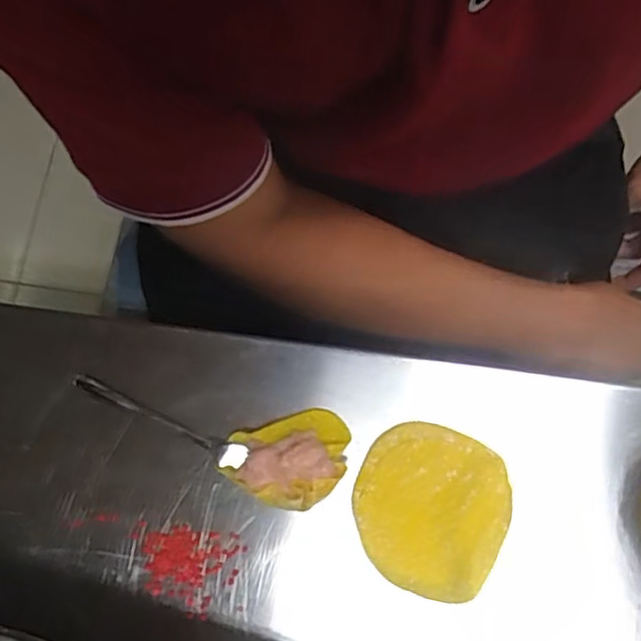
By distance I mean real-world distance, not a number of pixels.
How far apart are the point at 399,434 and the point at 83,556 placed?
0.579ft

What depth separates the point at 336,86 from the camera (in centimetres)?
30.6

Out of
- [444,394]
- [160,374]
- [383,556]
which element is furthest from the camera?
[444,394]

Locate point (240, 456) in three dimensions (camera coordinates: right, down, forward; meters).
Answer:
(-0.042, 0.071, 0.336)

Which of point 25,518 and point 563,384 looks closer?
point 25,518

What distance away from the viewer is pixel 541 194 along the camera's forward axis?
1.570 feet

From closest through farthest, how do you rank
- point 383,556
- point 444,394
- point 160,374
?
point 383,556 → point 160,374 → point 444,394

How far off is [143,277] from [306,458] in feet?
0.81

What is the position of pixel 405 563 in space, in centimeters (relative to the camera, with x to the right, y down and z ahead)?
(4.3, 12.3, 32.3)

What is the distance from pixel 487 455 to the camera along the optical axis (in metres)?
0.33

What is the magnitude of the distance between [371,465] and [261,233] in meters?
0.16

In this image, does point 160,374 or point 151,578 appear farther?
point 160,374

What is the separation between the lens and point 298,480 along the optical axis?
0.31m

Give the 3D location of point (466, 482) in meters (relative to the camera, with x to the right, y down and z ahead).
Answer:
(0.075, 0.083, 0.329)

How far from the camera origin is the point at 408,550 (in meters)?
0.32

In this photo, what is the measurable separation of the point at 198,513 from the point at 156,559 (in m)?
0.03

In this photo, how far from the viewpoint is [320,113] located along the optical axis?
1.100 ft

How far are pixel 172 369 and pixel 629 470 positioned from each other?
0.26 m

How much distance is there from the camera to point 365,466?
0.33 meters

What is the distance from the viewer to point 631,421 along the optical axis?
348mm

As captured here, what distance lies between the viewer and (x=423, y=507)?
328 mm

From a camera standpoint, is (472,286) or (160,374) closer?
(160,374)

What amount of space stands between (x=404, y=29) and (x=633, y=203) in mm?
324
